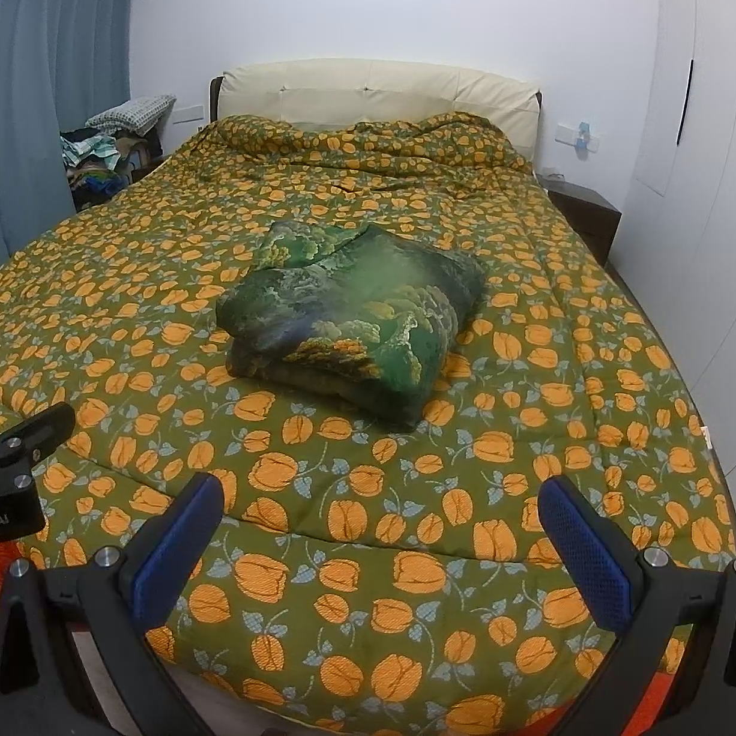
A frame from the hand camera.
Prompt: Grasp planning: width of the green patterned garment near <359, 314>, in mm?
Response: 244 mm

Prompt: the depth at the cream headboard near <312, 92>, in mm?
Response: 1360 mm

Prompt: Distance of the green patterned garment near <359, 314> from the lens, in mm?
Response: 375 mm

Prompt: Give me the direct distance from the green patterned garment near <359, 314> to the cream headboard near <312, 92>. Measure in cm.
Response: 161.1 cm

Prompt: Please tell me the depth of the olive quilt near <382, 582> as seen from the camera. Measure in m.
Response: 0.272 m

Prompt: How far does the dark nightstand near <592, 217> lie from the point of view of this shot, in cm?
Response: 140.2 cm

